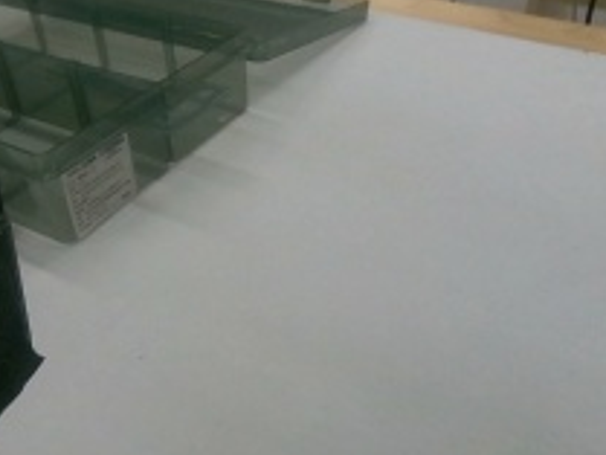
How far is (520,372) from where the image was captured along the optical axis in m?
0.191

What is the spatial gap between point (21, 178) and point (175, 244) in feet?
0.194

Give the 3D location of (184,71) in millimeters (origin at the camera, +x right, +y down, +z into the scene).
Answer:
(-49, -65, 263)

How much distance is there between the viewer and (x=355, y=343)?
0.200m

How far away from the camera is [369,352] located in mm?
198

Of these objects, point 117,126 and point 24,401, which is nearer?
point 24,401

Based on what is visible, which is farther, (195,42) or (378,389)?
(195,42)

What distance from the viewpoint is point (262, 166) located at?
28.1 cm

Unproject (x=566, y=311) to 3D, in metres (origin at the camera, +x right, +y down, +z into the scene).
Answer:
(0.088, 0.028, 0.210)

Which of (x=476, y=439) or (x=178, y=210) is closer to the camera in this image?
(x=476, y=439)

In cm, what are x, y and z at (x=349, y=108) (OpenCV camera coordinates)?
(2.3, -6.0, 32.4)

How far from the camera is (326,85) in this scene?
0.343 m

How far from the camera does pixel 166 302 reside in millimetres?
216

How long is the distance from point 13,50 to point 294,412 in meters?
0.216

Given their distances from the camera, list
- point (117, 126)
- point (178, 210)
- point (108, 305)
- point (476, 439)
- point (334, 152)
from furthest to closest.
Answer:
point (334, 152) > point (178, 210) > point (117, 126) > point (108, 305) > point (476, 439)

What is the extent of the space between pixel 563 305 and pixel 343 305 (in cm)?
7.4

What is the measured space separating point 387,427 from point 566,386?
0.056 meters

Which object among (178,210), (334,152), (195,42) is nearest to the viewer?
(178,210)

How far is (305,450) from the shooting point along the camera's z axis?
0.559 ft

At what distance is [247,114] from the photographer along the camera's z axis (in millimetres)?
319

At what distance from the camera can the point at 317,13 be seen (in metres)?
0.407

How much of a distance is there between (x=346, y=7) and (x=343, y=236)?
0.220m
